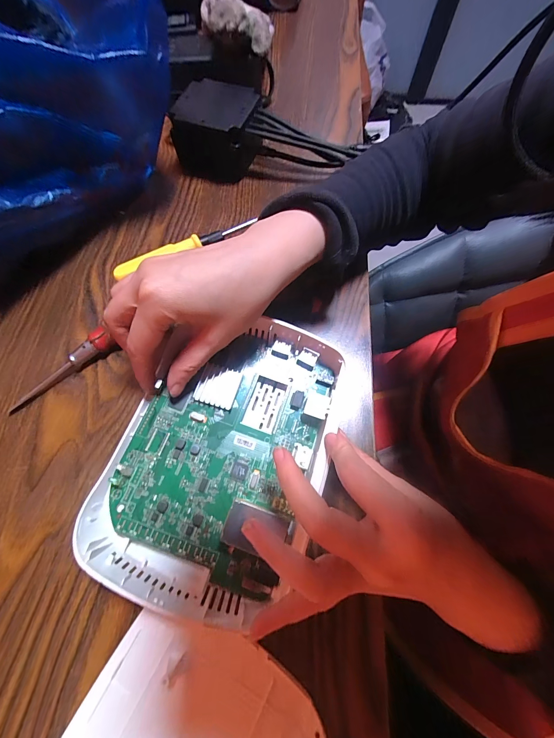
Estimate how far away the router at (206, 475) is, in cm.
20.7
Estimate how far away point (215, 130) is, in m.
0.302
